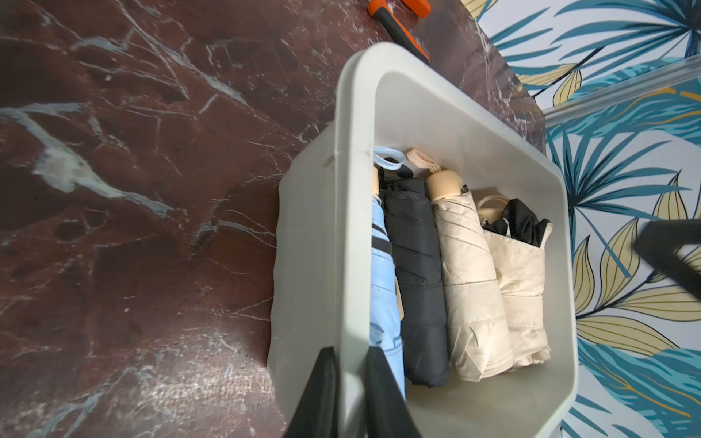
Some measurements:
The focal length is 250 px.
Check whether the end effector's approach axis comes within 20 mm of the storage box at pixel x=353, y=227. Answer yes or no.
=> no
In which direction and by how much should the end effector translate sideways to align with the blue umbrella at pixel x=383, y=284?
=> 17 mm right
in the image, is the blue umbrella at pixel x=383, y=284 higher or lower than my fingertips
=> higher
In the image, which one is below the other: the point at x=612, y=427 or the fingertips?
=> the point at x=612, y=427
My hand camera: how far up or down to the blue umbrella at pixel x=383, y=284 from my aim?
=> 5 mm up
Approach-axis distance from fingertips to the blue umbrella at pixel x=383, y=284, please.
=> 33 mm
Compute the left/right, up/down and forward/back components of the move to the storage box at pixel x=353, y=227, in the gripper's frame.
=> 1 mm right, 44 mm up and 18 mm forward
